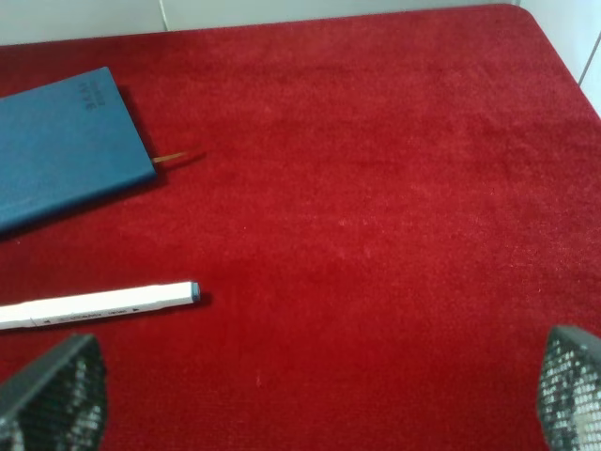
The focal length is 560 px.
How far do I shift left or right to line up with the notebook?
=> 204 mm left
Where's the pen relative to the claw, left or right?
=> left
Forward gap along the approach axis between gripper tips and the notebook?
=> approximately 396 mm
